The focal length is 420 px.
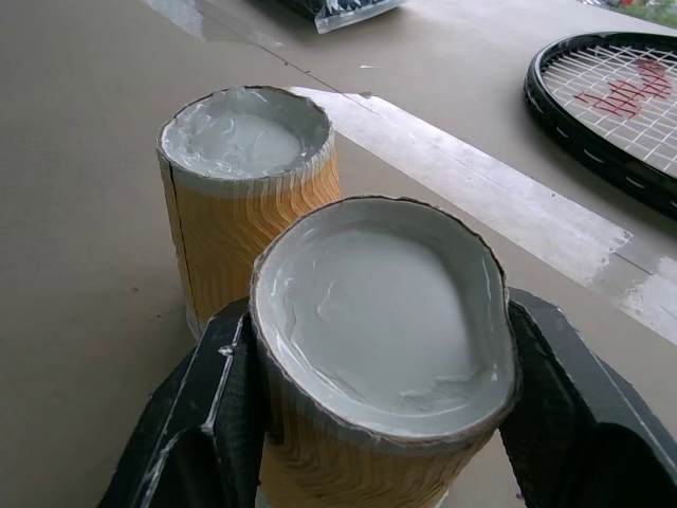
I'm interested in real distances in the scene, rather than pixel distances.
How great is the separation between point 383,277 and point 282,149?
0.055 meters

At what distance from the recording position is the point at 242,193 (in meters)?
0.104

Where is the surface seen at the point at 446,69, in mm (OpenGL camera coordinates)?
(95, 154, -345)

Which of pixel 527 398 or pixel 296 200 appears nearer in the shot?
pixel 527 398

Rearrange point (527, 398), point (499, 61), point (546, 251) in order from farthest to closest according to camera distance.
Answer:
point (499, 61) → point (546, 251) → point (527, 398)

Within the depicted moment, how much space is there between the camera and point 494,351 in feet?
0.236

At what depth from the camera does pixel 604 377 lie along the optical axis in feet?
0.203

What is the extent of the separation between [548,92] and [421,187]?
12.7 cm

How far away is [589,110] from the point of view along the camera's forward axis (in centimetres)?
28.7

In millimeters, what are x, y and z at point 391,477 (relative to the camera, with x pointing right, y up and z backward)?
(10, -38, -69)

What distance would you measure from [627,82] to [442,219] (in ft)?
1.106

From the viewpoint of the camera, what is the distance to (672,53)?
352 millimetres

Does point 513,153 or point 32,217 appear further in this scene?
point 513,153

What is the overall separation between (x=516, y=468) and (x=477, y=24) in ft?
1.474

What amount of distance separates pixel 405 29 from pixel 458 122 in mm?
169

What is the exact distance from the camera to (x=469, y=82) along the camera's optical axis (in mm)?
330

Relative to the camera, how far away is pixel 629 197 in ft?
0.803

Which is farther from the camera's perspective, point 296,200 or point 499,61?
point 499,61

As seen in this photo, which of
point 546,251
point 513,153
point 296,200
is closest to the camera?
point 296,200

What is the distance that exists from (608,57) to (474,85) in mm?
130

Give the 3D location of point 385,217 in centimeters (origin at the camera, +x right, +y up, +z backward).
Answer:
(1.1, 0.8, -8.9)

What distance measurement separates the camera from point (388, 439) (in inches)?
2.45

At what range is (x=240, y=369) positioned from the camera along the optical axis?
0.236ft
